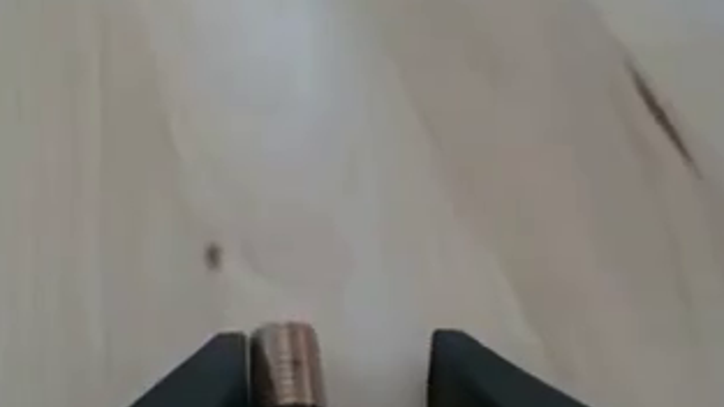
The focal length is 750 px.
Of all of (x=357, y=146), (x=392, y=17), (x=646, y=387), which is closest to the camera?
(x=646, y=387)

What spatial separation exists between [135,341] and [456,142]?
6.1cm

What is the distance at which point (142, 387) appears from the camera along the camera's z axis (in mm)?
97

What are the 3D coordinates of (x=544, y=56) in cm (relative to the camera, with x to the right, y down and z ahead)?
(3.2, -2.6, 14.1)

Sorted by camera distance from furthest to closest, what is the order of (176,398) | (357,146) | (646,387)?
(357,146), (646,387), (176,398)

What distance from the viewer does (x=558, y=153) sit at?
0.127 meters

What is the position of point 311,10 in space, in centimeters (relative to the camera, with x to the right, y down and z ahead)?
(-1.0, -3.7, 14.7)

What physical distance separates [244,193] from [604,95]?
0.213 ft

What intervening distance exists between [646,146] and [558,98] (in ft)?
0.054

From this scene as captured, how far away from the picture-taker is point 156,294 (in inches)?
4.18

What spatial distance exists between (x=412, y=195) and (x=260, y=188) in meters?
0.024

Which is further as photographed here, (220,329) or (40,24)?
(40,24)

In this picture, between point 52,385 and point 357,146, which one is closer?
point 52,385

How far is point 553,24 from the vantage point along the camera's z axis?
0.147 meters

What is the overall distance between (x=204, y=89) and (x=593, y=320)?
0.075 meters

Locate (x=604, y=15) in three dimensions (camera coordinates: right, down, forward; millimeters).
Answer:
(45, -35, 149)

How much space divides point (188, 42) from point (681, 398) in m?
0.100

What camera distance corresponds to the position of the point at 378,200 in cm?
11.9

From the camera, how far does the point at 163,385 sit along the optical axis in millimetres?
81

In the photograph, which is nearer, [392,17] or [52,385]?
[52,385]

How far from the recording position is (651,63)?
0.141 meters

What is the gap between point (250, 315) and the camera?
105 millimetres

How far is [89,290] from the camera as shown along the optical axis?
0.106 metres
